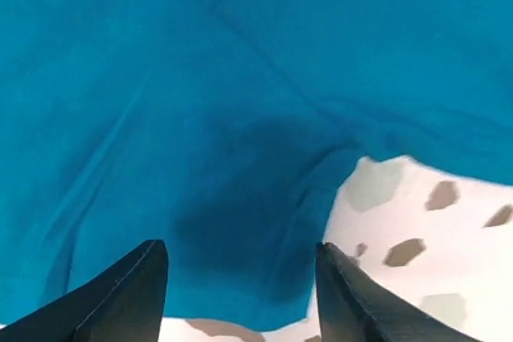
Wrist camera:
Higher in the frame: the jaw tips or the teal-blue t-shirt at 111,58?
the teal-blue t-shirt at 111,58

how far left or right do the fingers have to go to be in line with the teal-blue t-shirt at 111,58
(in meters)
0.036 m to the left

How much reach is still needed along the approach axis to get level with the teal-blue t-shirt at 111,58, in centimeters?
3.8 cm

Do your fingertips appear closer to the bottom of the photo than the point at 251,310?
no

